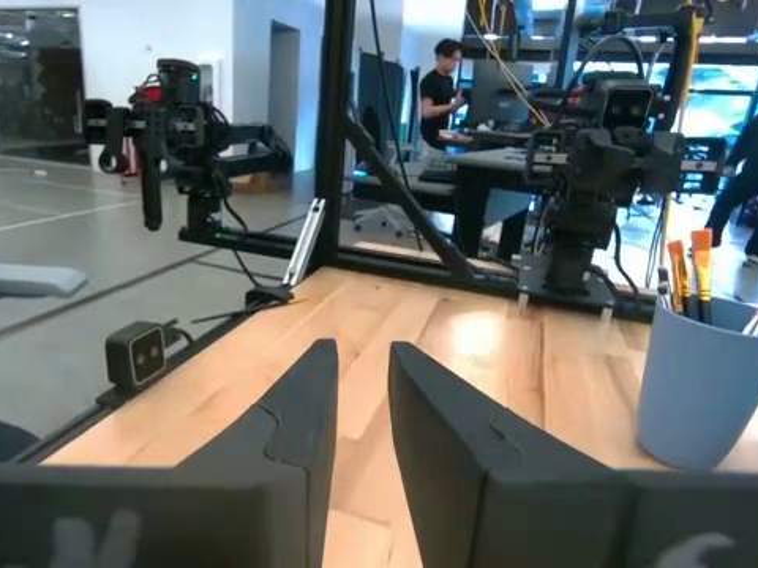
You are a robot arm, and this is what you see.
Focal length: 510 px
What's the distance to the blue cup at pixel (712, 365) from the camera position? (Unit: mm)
Around 354 mm
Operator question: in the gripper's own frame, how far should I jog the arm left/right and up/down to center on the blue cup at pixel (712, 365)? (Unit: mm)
Right by 263 mm and down by 120 mm
